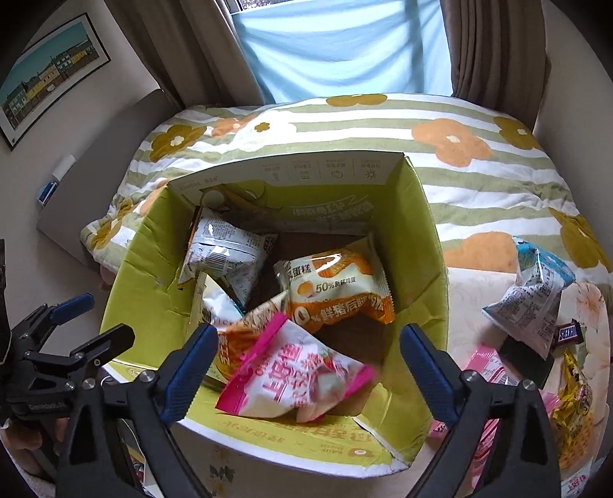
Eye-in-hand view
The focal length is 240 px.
[request] What's the camera depth reading for the point at (x=184, y=167) (m)?
[reply] 0.819 m.
[request] What's the camera depth reading for the point at (x=169, y=314) (m)?
[reply] 0.273 m.
[request] What's the camera depth reading for the point at (x=403, y=282) (m)?
[reply] 0.201 m.
[request] What's the camera depth reading for the point at (x=172, y=264) (m)?
[reply] 0.295 m.
[request] What's the camera depth reading for the point at (x=217, y=366) (m)?
[reply] 0.211 m.
[request] What's the camera depth reading for the point at (x=226, y=322) (m)?
[reply] 0.212 m.
[request] Please report the distance between the lens and the point at (x=207, y=412). Give it in m.
[reply] 0.147 m.
